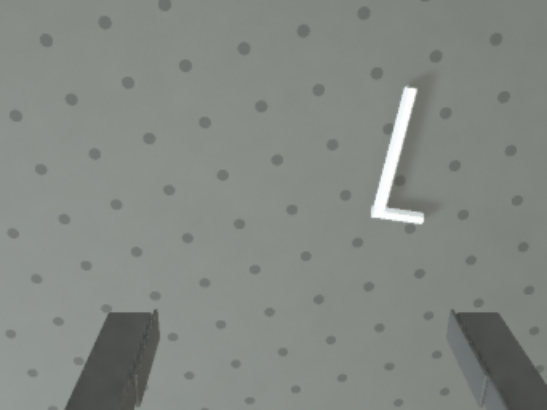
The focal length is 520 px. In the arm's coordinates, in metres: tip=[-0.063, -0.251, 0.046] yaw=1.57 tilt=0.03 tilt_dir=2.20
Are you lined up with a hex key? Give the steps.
Hex key: pixel (392, 164)
Spot straight below the gripper: (283, 173)
Gap right in the picture ≈ 0.050 m
Gap up in the picture ≈ 0.007 m
Picture right, in the arm's axes = (cos(yaw), sin(yaw)) = (cos(1.57), sin(1.57)) = (0.001, 1.000)
Picture up, in the arm's axes = (-sin(yaw), cos(yaw)) = (-1.000, 0.001)
Move = gap right * picture right + gap up * picture up = 0.050 * (0.001, 1.000) + 0.007 * (-1.000, 0.001) = (-0.007, 0.050) m
Goal = tip + move = (-0.063, -0.251) + (-0.007, 0.050) = (-0.070, -0.201) m
Distance to move = sqrt((-0.007)^2 + 0.050^2) = 0.050 m
Lined up (within 0.02 m)? 0.050 >= 0.02, so no
